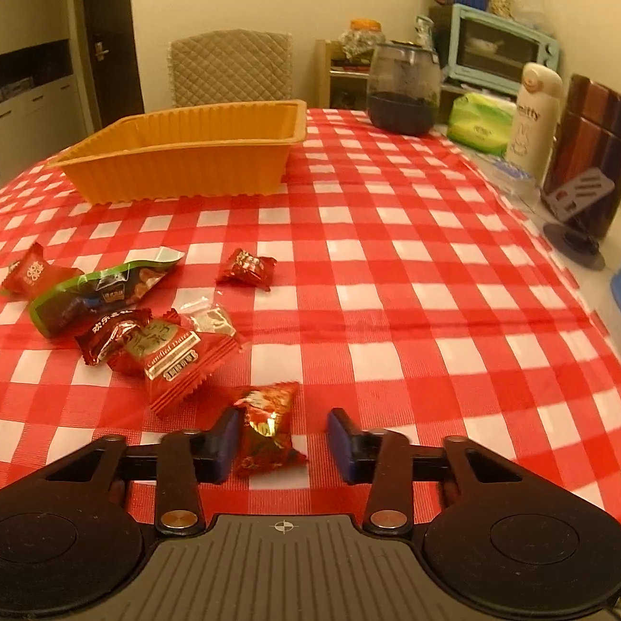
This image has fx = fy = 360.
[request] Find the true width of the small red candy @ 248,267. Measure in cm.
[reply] 2.2cm, roughly.
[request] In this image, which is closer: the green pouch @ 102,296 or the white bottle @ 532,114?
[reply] The green pouch, by the look of it.
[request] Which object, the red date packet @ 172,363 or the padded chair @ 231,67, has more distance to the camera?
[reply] The padded chair is farther.
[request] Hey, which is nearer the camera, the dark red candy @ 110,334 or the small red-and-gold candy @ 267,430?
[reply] Pretty sure it's the small red-and-gold candy.
